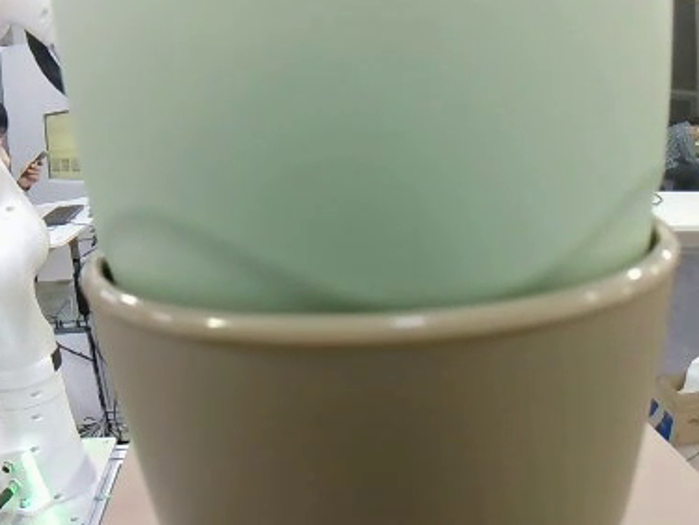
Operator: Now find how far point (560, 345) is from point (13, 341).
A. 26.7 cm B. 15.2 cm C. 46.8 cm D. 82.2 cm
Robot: D
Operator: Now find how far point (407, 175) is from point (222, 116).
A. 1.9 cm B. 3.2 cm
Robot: A
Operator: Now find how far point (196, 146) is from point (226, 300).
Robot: 1.7 cm
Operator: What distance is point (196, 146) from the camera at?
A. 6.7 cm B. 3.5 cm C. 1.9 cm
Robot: A
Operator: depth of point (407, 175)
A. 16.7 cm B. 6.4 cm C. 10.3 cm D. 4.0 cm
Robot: B
